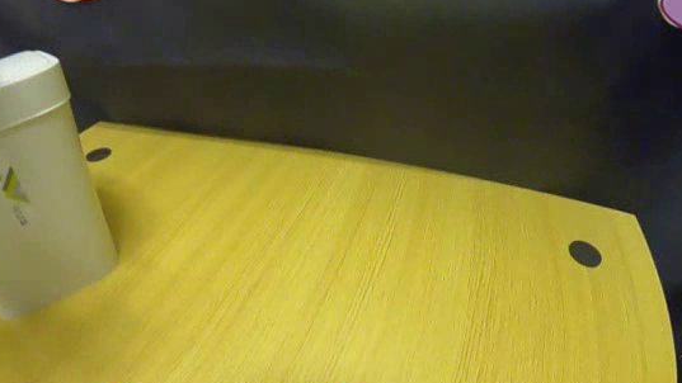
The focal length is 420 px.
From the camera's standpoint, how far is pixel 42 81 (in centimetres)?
27.8

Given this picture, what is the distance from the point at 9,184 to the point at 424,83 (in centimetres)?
52.3

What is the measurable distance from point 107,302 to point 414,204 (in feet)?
1.399

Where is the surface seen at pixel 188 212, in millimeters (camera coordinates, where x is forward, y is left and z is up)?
(538, 211, -32)

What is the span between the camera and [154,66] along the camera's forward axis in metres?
0.639

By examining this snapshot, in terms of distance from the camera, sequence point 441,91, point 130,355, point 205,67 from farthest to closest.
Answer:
point 205,67, point 441,91, point 130,355

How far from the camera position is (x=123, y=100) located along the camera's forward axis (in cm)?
71.6

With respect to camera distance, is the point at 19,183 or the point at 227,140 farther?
the point at 227,140

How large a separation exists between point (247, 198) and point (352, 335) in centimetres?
28.4

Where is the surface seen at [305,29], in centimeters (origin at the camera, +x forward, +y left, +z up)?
(53.5, 3.7, 25.9)

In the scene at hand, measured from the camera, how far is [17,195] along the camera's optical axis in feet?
0.974

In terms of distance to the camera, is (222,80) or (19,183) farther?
(222,80)

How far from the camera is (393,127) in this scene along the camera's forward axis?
615 millimetres

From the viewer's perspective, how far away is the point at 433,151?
0.624 m

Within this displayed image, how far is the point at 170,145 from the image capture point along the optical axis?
710mm

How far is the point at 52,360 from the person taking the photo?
0.306m

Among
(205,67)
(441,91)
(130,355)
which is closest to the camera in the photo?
(130,355)

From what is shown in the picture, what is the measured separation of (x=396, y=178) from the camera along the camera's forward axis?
62.7cm

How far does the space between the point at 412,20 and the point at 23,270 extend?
58.3cm

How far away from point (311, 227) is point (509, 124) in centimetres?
33.0

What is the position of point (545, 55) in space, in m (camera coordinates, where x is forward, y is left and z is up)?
(0.458, -0.282, 0.200)

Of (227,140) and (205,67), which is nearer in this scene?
(205,67)

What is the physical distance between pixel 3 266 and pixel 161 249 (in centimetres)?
20.3
